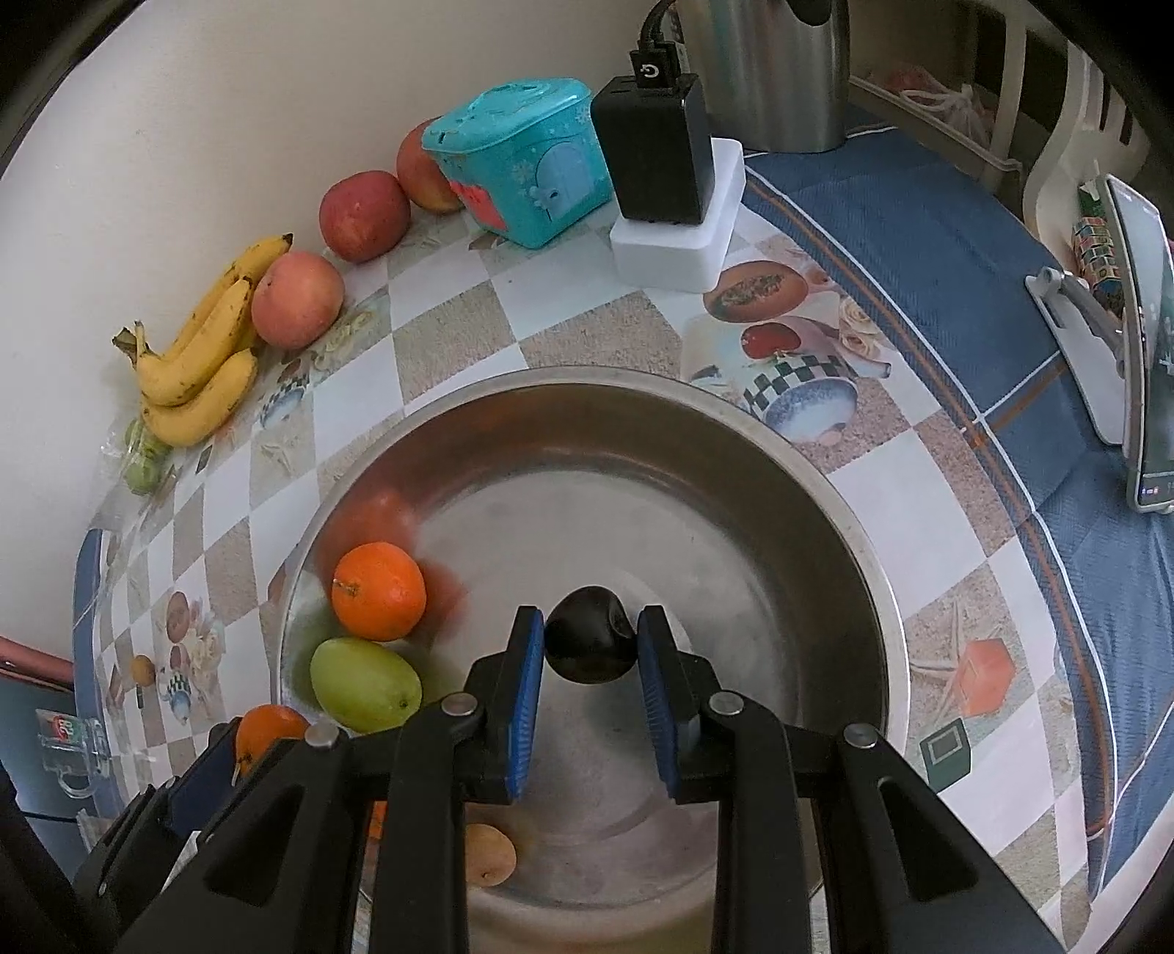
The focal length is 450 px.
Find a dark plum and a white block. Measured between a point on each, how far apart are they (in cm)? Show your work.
Dark plum: at (591, 643), depth: about 11.6 cm
White block: at (671, 253), depth: about 17.7 cm
Difference across the image: about 15.4 cm
Depth difference = 17.7 - 11.6 = 6.1 cm
Distance = sqrt(difference across the image^2 + depth difference^2) = sqrt(15.4^2 + 6.1^2) = 16.6 cm
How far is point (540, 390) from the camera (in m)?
0.159
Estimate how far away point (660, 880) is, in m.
0.120
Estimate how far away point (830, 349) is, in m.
0.166
